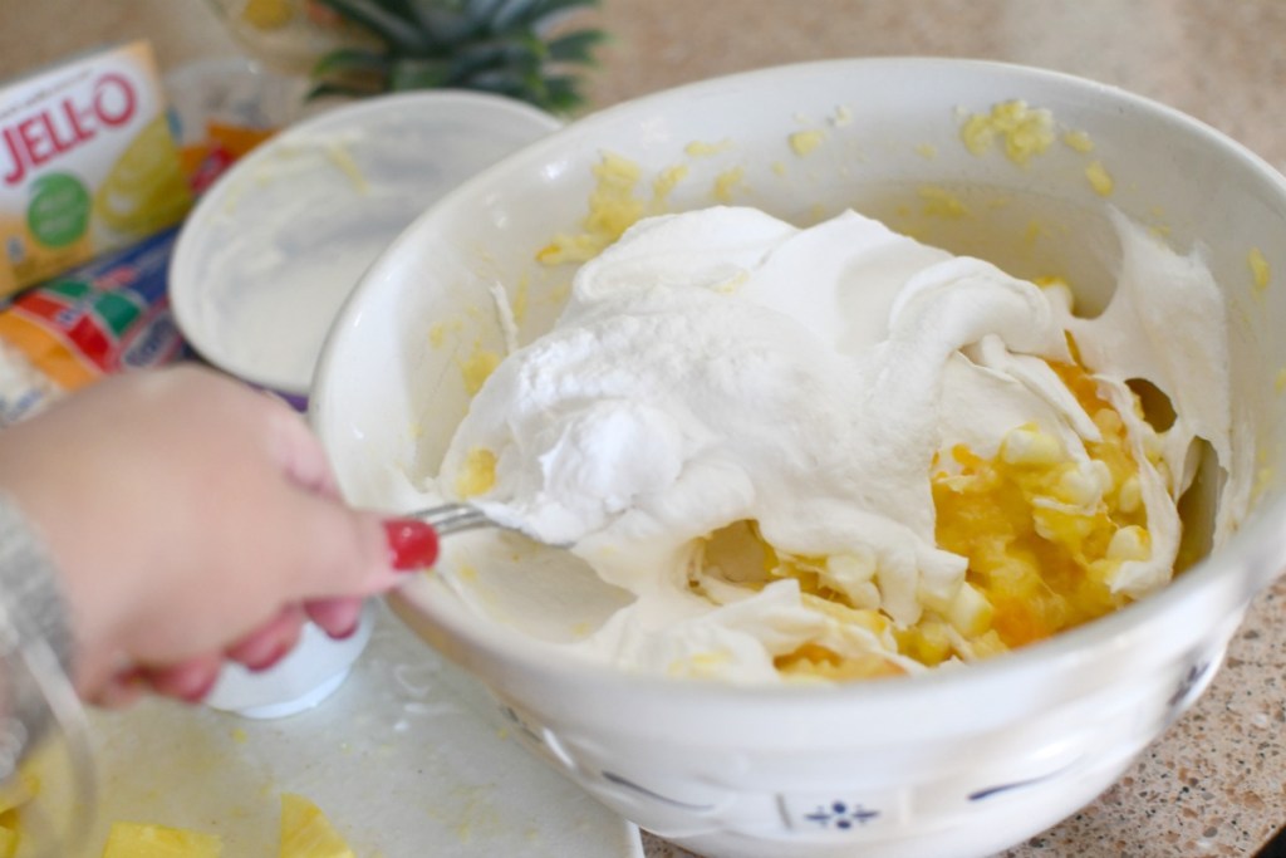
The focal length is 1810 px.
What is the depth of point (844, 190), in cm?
53.8
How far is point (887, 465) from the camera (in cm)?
45.0
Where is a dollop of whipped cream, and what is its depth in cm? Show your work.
Position in the image: (823, 420)
Edges: (443, 477), (1222, 362)
Size in pixels = sqrt((1222 - 443)**2 + (477 - 362)**2) = 787 px
Physical size ~ 20.0 cm
Distance = focal length * physical size / size in pixels = 1810 * 20.0 / 787 = 46.0 cm
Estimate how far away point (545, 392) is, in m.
0.463
